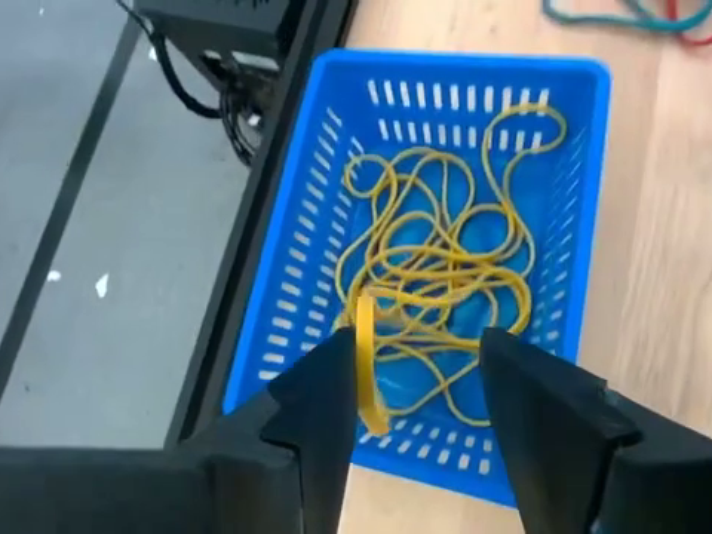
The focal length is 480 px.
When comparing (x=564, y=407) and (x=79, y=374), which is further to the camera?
(x=79, y=374)

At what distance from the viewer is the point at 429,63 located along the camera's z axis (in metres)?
0.184

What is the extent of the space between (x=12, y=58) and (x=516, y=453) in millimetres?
2086

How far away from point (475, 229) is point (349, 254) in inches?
2.30

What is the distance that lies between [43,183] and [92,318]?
48.2 cm

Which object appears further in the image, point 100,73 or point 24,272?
point 100,73

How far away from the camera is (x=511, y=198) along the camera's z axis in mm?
214

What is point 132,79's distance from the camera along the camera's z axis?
147.4cm

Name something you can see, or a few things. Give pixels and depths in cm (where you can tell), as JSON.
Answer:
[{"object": "blue basket", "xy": [303, 267], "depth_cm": 19.9}, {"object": "yellow band", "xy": [364, 334]}]

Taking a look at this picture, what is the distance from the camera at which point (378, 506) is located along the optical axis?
20.2 cm

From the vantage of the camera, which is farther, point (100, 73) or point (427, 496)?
point (100, 73)

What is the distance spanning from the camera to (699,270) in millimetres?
189

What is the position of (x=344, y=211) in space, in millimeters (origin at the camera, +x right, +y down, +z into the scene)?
(-5, -26, 224)

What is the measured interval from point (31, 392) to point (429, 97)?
1.477 meters

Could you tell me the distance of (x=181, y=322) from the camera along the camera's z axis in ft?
4.015

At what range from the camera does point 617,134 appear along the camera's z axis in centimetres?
21.1

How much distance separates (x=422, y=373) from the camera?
0.683ft

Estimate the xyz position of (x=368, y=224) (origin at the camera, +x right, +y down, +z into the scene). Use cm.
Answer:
(0.6, -2.0, 22.6)
